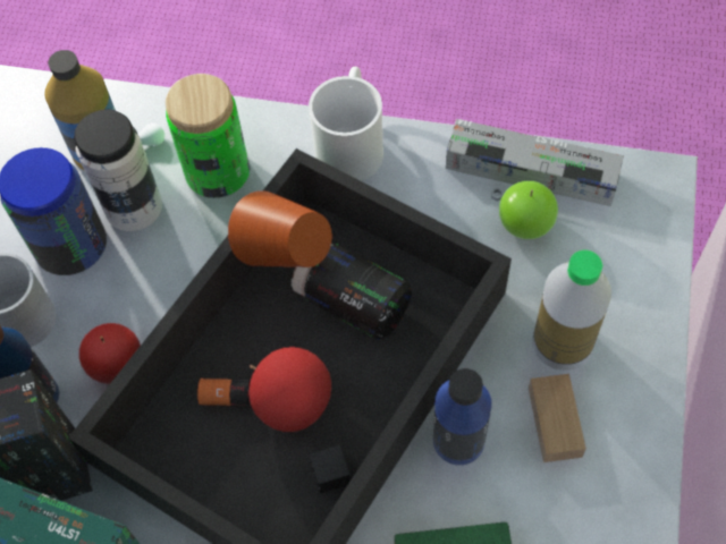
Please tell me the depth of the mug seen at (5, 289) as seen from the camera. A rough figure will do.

1175mm

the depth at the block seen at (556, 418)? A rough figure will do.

1079mm

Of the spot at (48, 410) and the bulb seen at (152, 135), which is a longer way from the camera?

the bulb seen at (152, 135)

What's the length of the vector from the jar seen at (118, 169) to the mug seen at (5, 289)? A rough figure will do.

188mm

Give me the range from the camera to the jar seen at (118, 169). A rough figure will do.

1118mm

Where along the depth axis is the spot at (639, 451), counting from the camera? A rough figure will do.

1087mm

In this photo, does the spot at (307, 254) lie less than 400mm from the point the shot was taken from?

no

